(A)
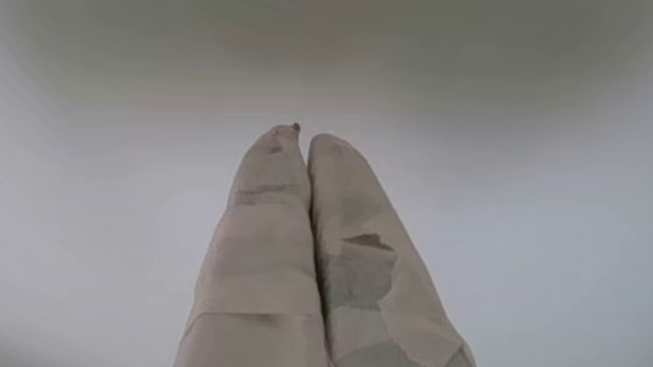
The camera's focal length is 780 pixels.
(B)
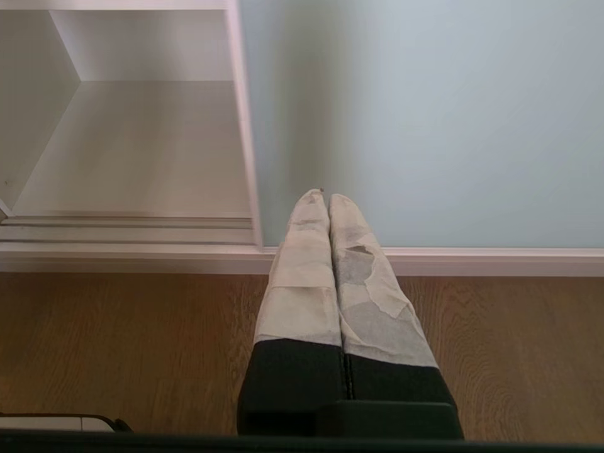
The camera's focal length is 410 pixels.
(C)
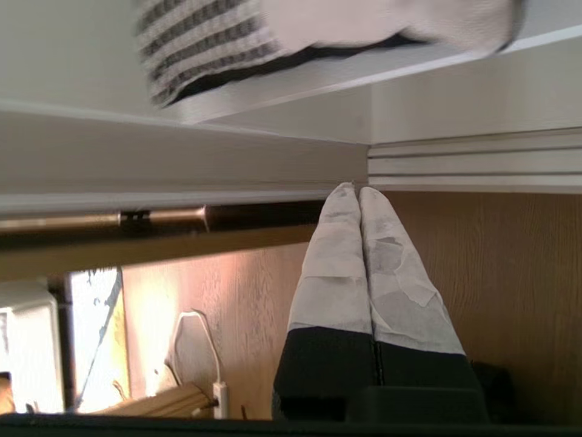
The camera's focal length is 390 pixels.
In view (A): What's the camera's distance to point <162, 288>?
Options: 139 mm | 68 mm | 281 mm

281 mm

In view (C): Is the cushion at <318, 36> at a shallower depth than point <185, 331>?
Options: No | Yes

Yes

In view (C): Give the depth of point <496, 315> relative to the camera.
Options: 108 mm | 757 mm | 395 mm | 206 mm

757 mm

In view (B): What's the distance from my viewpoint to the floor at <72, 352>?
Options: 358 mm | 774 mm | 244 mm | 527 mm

774 mm

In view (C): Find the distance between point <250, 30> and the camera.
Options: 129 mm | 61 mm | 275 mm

275 mm

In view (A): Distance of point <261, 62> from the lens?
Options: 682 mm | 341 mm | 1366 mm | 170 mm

170 mm

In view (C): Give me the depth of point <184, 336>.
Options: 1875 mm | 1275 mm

1875 mm

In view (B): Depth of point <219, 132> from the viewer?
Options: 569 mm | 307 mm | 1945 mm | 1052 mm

1052 mm

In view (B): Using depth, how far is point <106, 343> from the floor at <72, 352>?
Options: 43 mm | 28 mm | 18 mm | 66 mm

66 mm

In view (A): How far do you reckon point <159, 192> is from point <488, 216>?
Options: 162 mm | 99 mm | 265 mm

99 mm

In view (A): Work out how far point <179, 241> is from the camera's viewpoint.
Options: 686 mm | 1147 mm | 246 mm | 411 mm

246 mm

